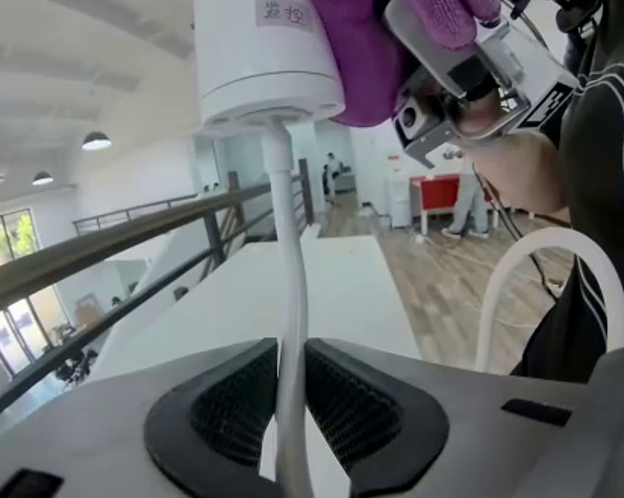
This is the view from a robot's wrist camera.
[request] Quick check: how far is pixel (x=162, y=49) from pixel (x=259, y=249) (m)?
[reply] approx. 4.66 metres
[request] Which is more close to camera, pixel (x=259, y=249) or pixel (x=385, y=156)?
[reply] pixel (x=259, y=249)
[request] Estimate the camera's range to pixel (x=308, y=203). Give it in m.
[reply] approx. 4.24 metres
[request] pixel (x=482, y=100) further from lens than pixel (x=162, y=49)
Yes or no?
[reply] no
